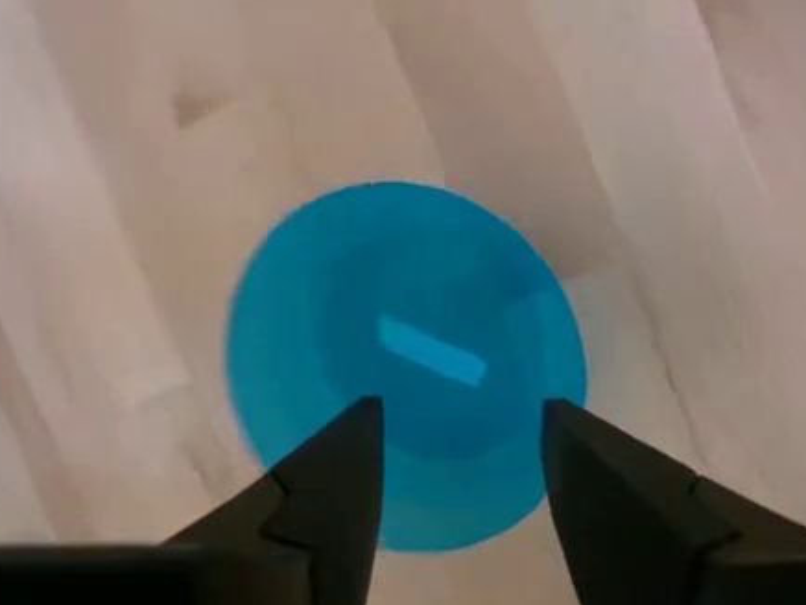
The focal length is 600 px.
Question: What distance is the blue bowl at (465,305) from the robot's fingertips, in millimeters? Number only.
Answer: 97

